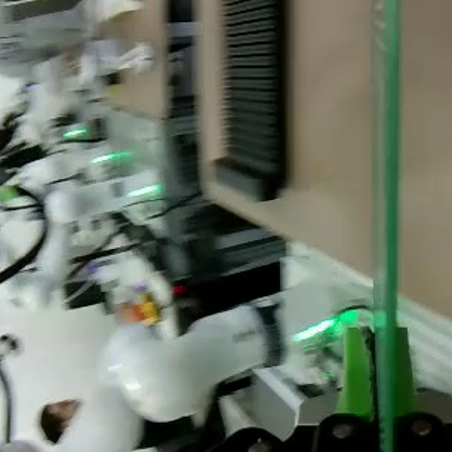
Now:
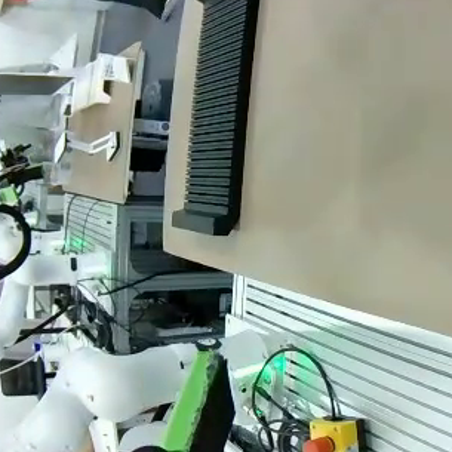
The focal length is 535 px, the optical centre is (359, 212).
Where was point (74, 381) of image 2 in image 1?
[122, 377]
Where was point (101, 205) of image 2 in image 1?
[142, 118]
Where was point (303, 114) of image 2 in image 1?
[360, 51]
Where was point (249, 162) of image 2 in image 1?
[295, 105]
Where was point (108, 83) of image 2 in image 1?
out of view
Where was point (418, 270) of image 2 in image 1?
out of view
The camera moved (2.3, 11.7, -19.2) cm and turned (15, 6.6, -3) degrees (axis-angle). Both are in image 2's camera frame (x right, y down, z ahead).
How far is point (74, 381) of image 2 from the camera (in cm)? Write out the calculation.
In image 1: (122, 377)
Lens distortion: too large to triangulate
Depth by eye: about 81.1 cm
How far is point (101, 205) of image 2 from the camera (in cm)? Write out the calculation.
In image 1: (142, 118)
Lens distortion: too large to triangulate
Depth by eye: about 196.9 cm
